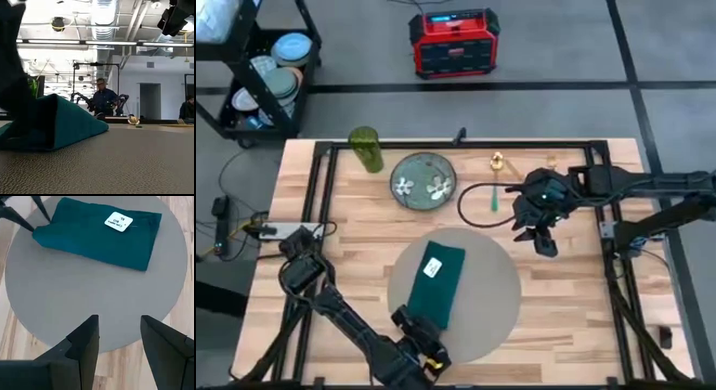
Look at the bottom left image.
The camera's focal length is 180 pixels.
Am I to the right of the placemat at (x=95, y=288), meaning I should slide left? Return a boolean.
True
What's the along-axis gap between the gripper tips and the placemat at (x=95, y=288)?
Roughly 226 millimetres.
